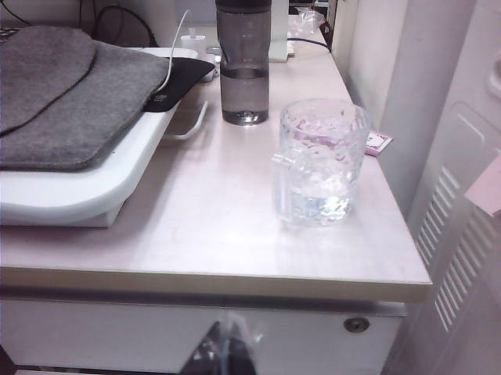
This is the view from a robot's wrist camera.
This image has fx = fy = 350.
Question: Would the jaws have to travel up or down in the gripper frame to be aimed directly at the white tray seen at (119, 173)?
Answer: Down

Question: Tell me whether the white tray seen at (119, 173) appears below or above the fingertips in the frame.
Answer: Above

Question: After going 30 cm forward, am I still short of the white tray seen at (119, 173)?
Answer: no

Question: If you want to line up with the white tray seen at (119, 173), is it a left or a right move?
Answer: Left!

